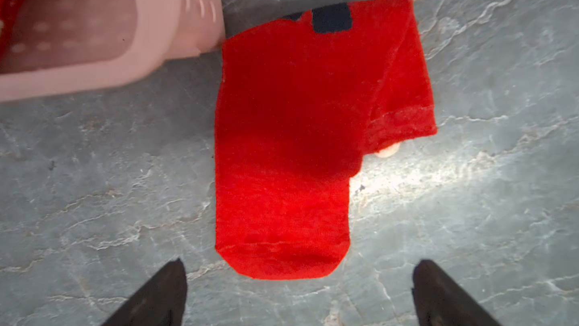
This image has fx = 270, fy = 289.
Quick one: is the red sock farther from the lens than the pink basket at (140,8), or closer? -> farther
what side of the gripper is the red sock on, horizontally speaking, in this image? -> right
Moving the red sock toward the pink basket at (140,8): is that a move to the left or to the right in this view? -> left
